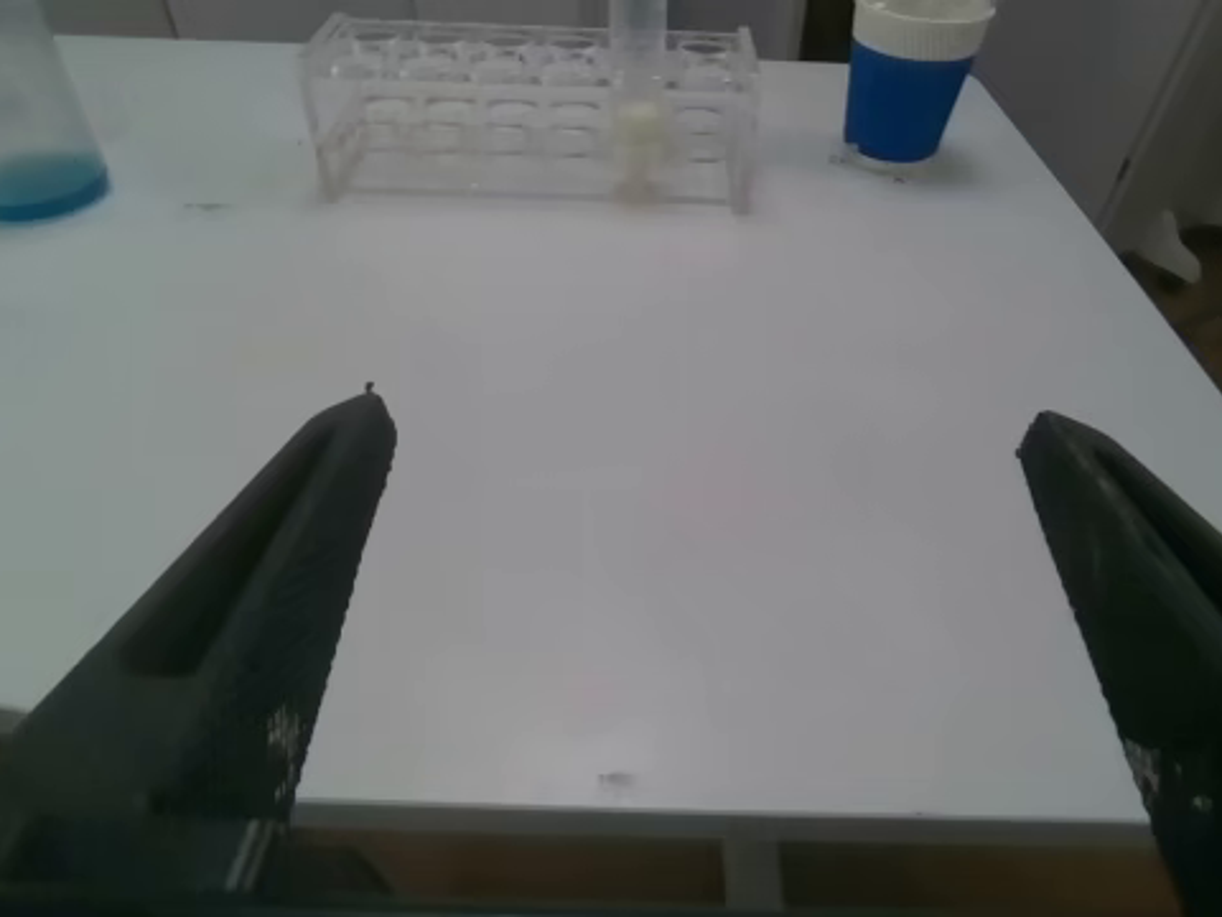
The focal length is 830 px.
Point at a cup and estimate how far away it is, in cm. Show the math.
Position in the image: (917, 36)
Edges: (852, 76), (961, 85)
Apparent span = sqrt((961 - 852)**2 + (85 - 76)**2) = 109 px
Real span ~ 6.1 cm
Depth = focal length * real span / apparent span = 830 * 6.1 / 109 = 46.4 cm
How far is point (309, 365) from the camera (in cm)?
35.7
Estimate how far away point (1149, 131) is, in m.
1.45
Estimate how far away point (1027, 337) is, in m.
0.39
